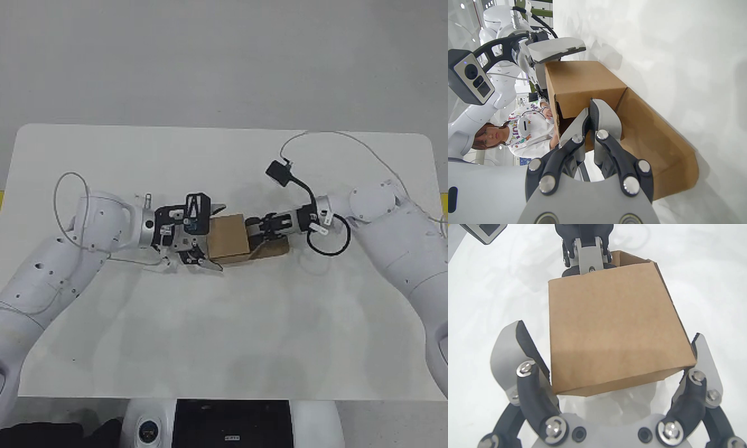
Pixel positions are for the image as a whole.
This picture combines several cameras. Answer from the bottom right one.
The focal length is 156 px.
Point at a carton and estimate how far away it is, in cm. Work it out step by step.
Position in the image: (612, 333)
Opposite edges: (550, 335), (674, 307)
Span in the image = sqrt((674 - 550)^2 + (335 - 307)^2) = 127 px
Actual span: about 8.3 cm
Distance = focal length * actual span / span in the image = 156 * 8.3 / 127 = 10.2 cm
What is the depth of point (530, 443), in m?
0.14
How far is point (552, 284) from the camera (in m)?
0.12
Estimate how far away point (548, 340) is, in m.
0.18
